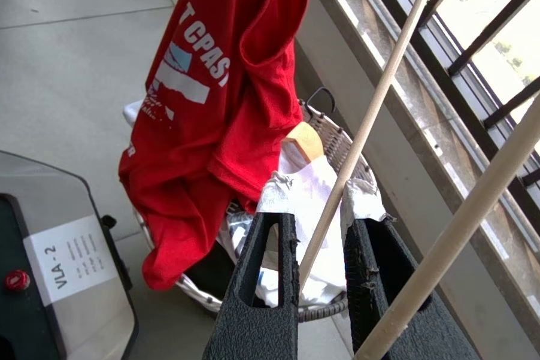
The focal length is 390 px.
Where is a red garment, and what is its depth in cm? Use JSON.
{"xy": [220, 112], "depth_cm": 44.8}
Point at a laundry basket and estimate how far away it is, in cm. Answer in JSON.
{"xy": [334, 138], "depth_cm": 65.2}
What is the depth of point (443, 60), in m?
0.80
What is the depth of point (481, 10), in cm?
73.3
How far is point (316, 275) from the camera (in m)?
0.51
